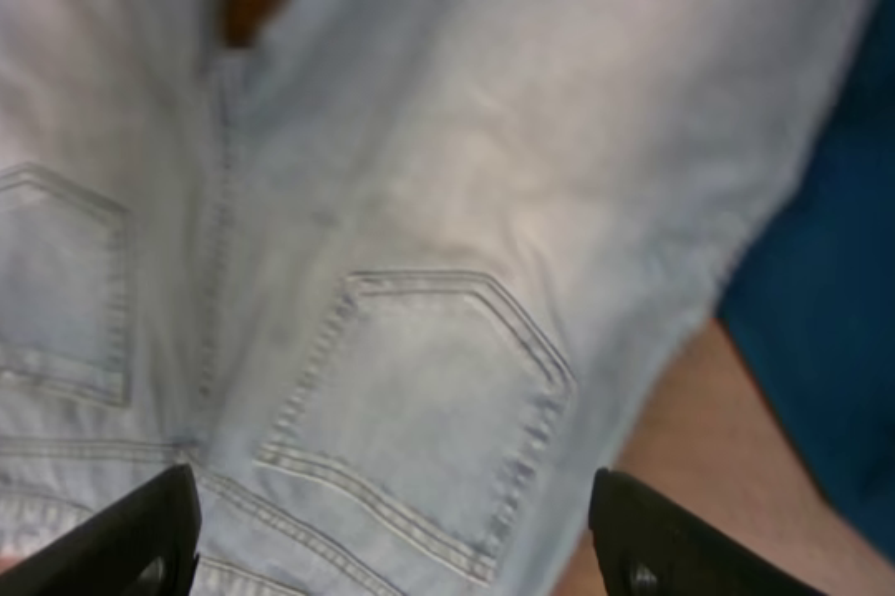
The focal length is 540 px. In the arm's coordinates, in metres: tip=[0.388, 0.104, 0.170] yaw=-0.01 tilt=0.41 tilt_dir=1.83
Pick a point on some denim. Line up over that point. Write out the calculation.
Denim: at (320, 264)
Spot straight below the gripper: (448, 351)
Error right in the image ≈ -0.067 m
Error up in the image ≈ 0.044 m
Image right, in the arm's axes = (cos(yaw), sin(yaw)) = (cos(-0.01), sin(-0.01)) = (1.000, -0.010)
Image up, in the arm's axes = (-sin(yaw), cos(yaw)) = (0.010, 1.000)
Move = error right × image right + error up × image up = -0.067 × (1.000, -0.010) + 0.044 × (0.010, 1.000) = (-0.067, 0.045) m
Goal = tip + move = (0.388, 0.104) + (-0.067, 0.045) = (0.321, 0.149) m
Length of the move = √((-0.067)² + 0.045²) = 0.081 m
Lined up before moving (within 0.02 m)? 0.081 ≥ 0.02, so no
